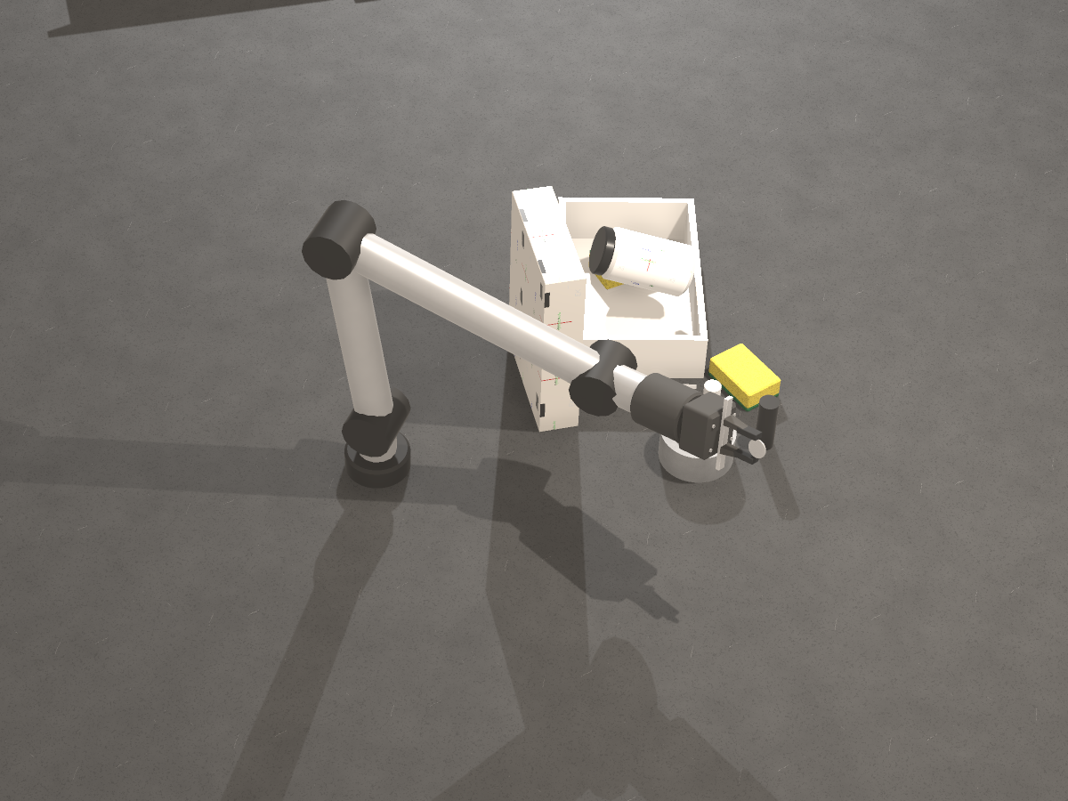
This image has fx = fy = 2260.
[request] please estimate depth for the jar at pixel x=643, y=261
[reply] 10.4ft
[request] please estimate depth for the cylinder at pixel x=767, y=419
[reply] 10.0ft
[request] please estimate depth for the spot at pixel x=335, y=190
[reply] 11.3ft
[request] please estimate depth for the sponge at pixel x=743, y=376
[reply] 10.3ft
